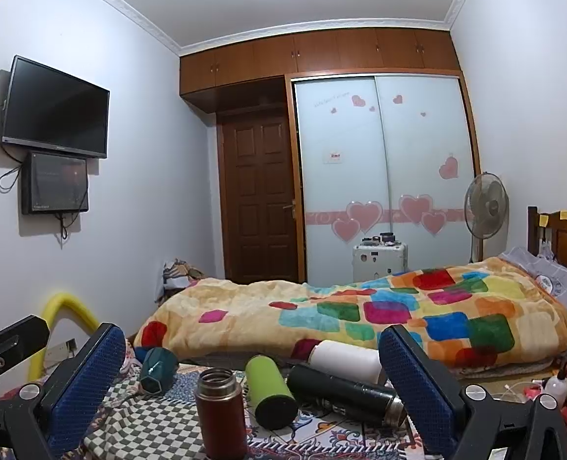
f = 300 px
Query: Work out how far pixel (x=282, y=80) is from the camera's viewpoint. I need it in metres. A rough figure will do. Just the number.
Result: 2.5
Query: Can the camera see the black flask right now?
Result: Yep.
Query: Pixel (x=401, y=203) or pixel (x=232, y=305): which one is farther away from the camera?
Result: pixel (x=401, y=203)
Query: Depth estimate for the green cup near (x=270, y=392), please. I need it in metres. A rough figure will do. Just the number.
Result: 0.4
